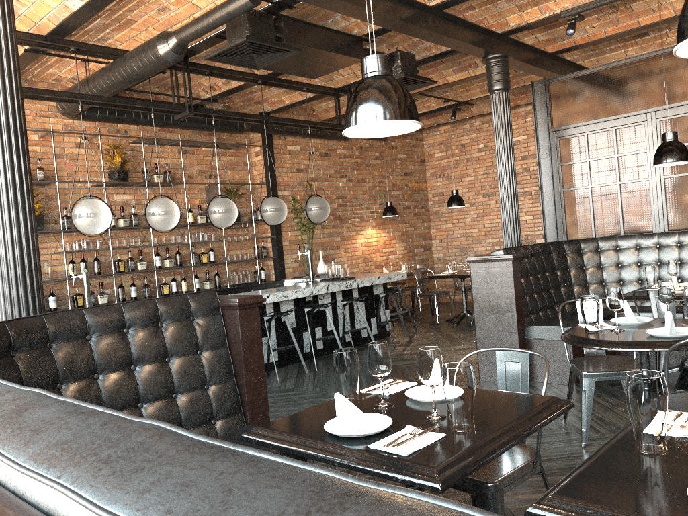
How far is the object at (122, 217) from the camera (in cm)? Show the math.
Edges: (122, 206), (123, 227)
True size ≈ 27.7 cm
Apparent size = √((123 - 122)² + (227 - 206)²) = 21 px
Focal length ≈ 600 px
Depth = focal length × true size / apparent size = 600 × 27.7 / 21 = 791.4 cm
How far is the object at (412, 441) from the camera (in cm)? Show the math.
Edges: (368, 446), (445, 434)
True size ≈ 24.6 cm
Apparent size = √((445 - 368)² + (446 - 434)²) = 78 px
Depth = focal length × true size / apparent size = 600 × 24.6 / 78 = 189.2 cm
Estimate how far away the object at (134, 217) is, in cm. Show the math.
Edges: (133, 205), (135, 227)
True size ≈ 28.8 cm
Apparent size = √((135 - 133)² + (227 - 205)²) = 22 px
Depth = focal length × true size / apparent size = 600 × 28.8 / 22 = 785.5 cm
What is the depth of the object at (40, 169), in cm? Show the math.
Edges: (39, 158), (40, 181)
True size ≈ 27.2 cm
Apparent size = √((40 - 39)² + (181 - 158)²) = 23 px
Depth = focal length × true size / apparent size = 600 × 27.2 / 23 = 709.6 cm
